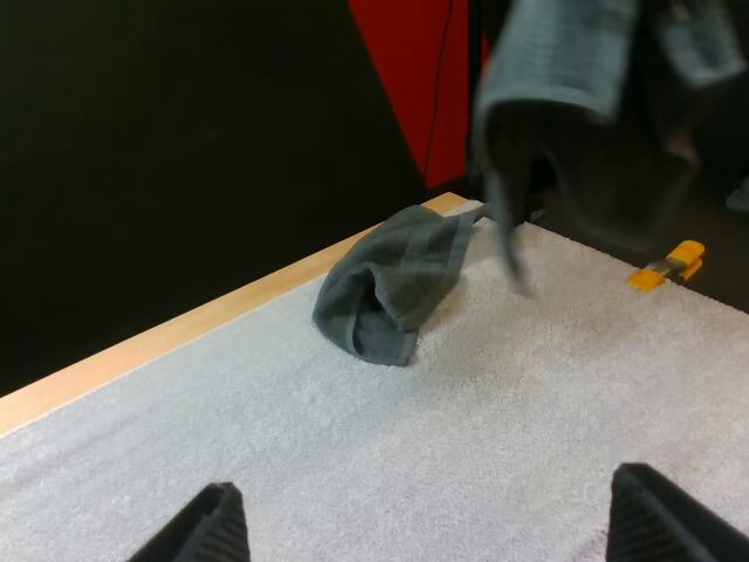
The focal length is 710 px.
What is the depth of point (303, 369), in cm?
59.9
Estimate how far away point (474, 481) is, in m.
0.505
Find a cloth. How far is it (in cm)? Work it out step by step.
Pixel: (376, 299)
Opposite edges: (355, 244), (443, 297)
Span in pixels = √((443 - 355)² + (297 - 244)²) = 103 px
Real span ≈ 10.9 cm
Depth = focal length · real span / span in pixels = 710 · 10.9 / 103 = 75.1 cm
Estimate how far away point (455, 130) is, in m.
1.472
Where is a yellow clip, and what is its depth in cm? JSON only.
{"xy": [682, 262], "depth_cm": 80.7}
